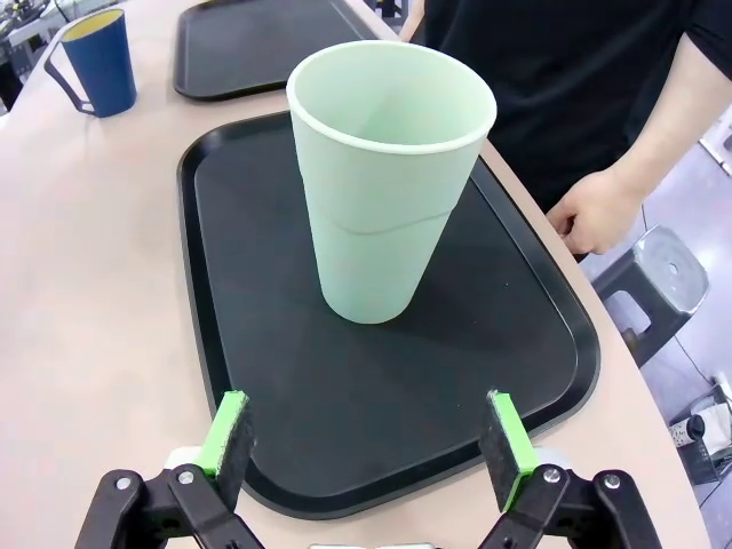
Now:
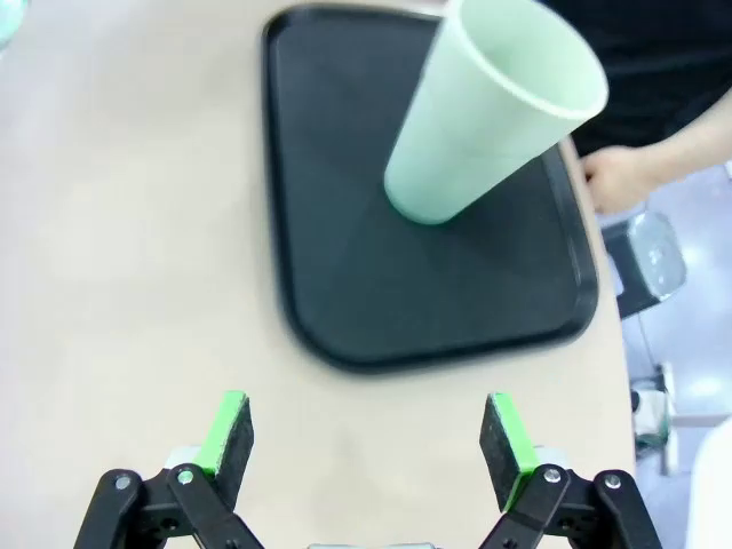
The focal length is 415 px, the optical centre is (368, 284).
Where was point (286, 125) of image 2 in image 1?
[212, 259]
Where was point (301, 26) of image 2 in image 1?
[215, 152]
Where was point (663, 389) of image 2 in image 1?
[724, 399]
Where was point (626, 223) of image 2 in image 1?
[631, 251]
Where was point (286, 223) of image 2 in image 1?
[224, 362]
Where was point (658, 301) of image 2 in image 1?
[688, 316]
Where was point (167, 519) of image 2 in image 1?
on the gripper
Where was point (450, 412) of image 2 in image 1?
[452, 528]
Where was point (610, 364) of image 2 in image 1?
[639, 414]
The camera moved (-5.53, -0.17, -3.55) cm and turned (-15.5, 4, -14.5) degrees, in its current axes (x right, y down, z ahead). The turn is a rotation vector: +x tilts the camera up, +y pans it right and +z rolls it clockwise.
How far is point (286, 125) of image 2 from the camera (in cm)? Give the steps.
Same point in image 1: (212, 259)
Lens distortion: too large to triangulate
Depth by eye: about 30.8 cm
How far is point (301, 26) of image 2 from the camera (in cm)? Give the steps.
Same point in image 1: (215, 152)
Lens distortion: too large to triangulate
Depth by eye: about 33.8 cm
